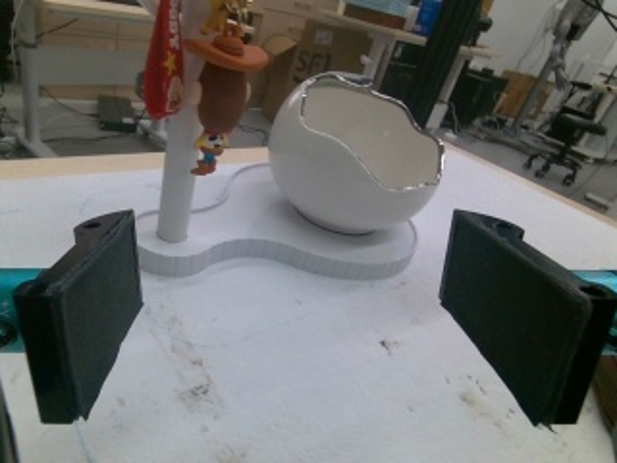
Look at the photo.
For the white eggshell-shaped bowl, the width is 0.127 metres.
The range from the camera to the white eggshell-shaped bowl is 0.274 metres.
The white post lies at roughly 0.254 metres from the camera.
